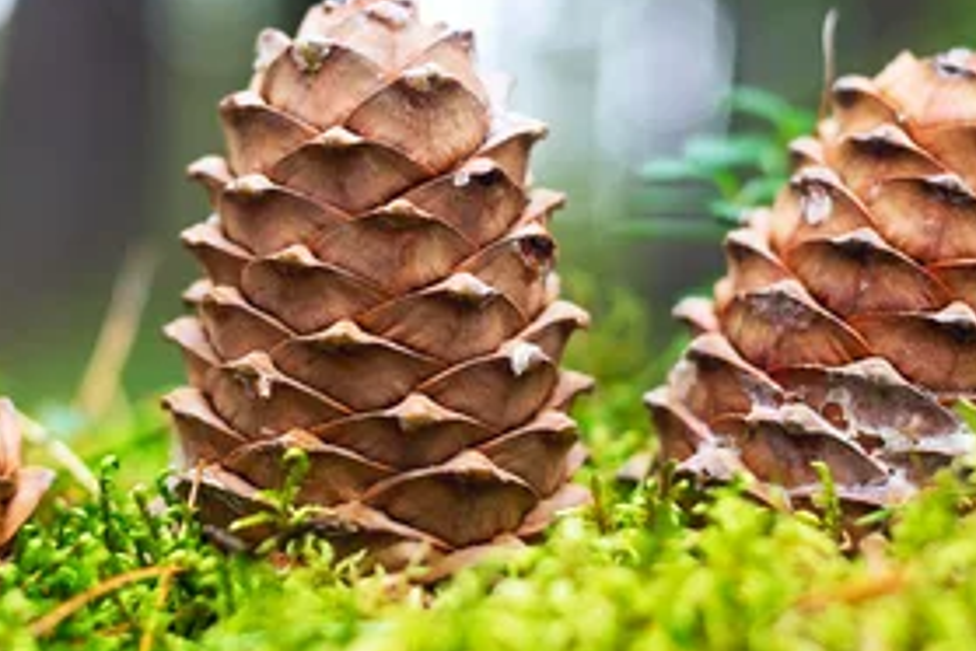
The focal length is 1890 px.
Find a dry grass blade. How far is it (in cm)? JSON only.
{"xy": [117, 334], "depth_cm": 32.1}
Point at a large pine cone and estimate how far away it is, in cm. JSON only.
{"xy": [376, 302], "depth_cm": 22.2}
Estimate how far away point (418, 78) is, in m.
0.222
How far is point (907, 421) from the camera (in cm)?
22.1
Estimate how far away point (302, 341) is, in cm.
22.1
